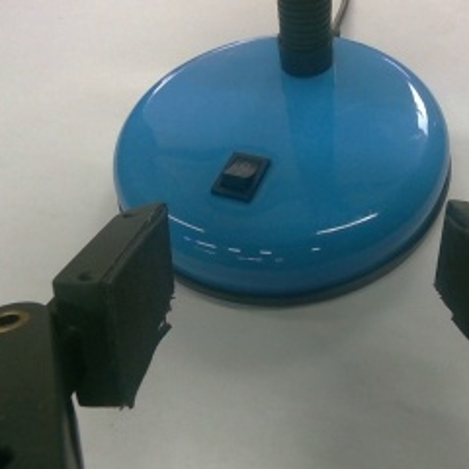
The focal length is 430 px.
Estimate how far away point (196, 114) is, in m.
0.181
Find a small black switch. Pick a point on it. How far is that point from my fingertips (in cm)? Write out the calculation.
Where the fingertips would meet: at (308, 259), depth ≈ 11.2 cm
Small black switch: at (245, 169), depth ≈ 15.6 cm
Forward = object depth - fingertip depth = 15.6 - 11.2 = 4.4 cm
Right of the fingertips ≈ -2.0 cm
Down from the fingertips ≈ -3.0 cm
Distance = √(forward² + right² + down²) = √(4.4² + (-2.0)² + (-3.0)²) = 5.7 cm
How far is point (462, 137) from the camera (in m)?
0.195
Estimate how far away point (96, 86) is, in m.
0.244
